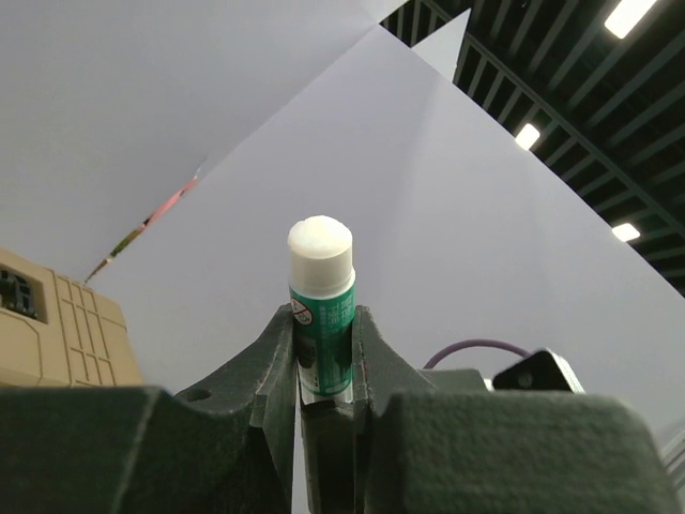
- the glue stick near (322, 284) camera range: 4.7 inches
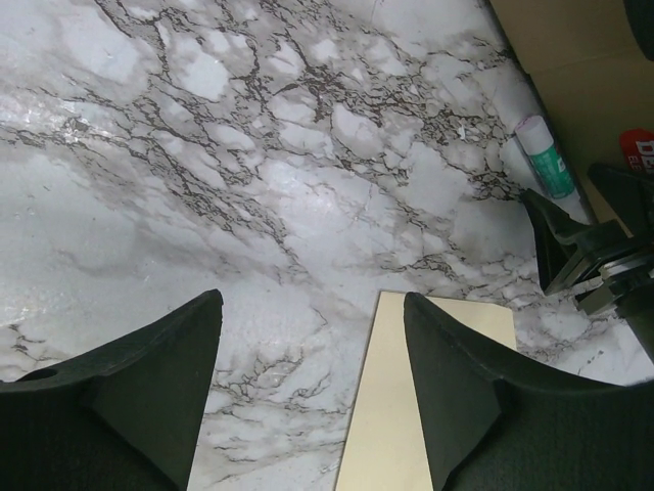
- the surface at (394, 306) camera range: 10.8 inches
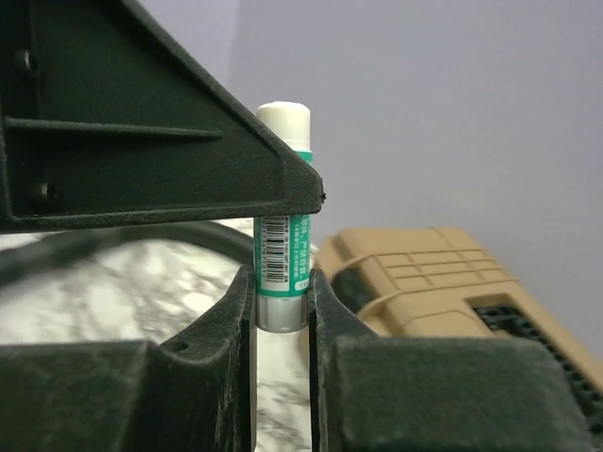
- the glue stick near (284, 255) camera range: 4.7 inches
